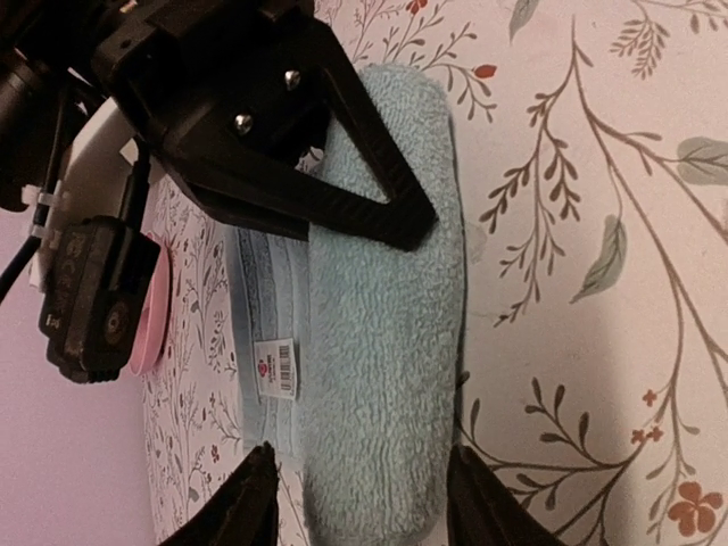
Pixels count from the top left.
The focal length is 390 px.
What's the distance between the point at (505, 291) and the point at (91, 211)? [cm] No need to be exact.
14cm
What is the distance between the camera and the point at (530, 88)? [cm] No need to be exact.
12cm
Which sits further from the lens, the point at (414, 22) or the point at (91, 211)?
the point at (414, 22)
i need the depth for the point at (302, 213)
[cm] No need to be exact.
11cm
